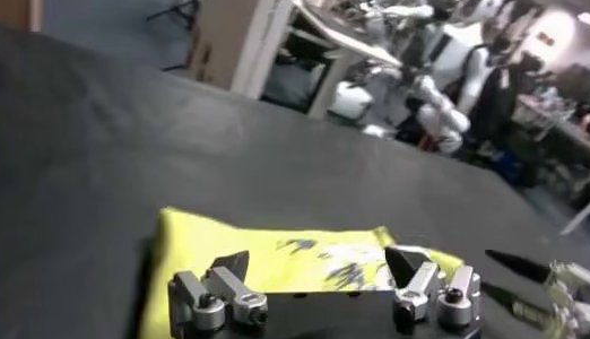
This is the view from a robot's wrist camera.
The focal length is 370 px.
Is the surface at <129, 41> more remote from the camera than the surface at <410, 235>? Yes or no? Yes.
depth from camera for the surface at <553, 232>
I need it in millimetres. It's 725 millimeters away.
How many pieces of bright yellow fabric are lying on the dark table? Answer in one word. One
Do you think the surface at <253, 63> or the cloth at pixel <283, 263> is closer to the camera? That's the cloth at pixel <283, 263>.
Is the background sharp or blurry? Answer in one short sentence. The background is blurry.
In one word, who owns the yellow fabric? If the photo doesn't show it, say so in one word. Unknown
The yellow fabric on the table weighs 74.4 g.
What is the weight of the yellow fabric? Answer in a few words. 74.4 g
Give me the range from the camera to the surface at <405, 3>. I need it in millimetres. Somewhere near 2719 millimeters.
